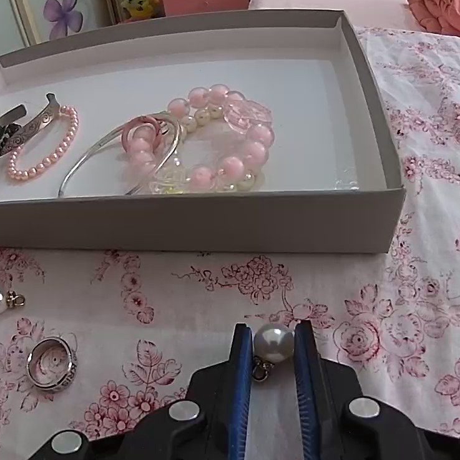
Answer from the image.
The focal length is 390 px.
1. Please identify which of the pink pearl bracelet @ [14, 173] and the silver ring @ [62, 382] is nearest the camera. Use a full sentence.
Comparing the pink pearl bracelet @ [14, 173] with the silver ring @ [62, 382], the nearer to the camera is the silver ring.
